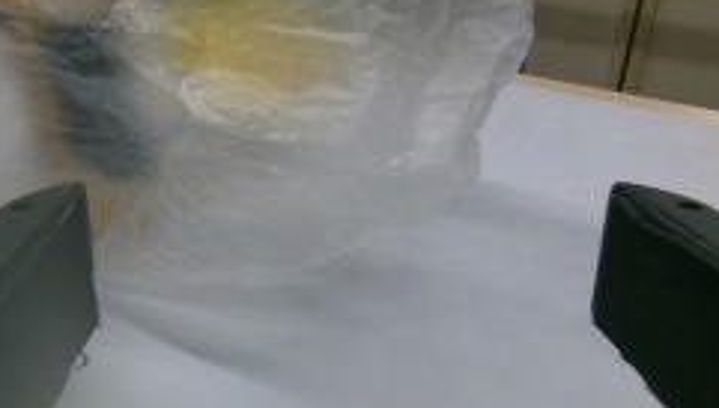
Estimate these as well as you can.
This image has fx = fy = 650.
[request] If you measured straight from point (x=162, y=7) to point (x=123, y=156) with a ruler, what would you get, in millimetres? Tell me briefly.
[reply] The segment joining point (x=162, y=7) and point (x=123, y=156) has a length of 59mm.
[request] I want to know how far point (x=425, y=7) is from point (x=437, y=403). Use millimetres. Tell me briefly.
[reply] The straight-line distance between point (x=425, y=7) and point (x=437, y=403) is 136mm.
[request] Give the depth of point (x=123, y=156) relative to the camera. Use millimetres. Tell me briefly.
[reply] The z-distance from the camera to point (x=123, y=156) is 242mm.
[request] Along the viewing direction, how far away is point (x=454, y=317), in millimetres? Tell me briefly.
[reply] Point (x=454, y=317) appears at a camera distance of 270mm.
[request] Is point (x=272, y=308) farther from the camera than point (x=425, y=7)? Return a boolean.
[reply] true
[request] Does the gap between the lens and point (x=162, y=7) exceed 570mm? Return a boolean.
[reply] false
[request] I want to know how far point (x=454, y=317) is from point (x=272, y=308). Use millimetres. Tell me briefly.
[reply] Point (x=272, y=308) lies at a distance from point (x=454, y=317) of about 74mm.
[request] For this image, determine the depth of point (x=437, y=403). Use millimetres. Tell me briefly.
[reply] Point (x=437, y=403) appears at a camera distance of 230mm.
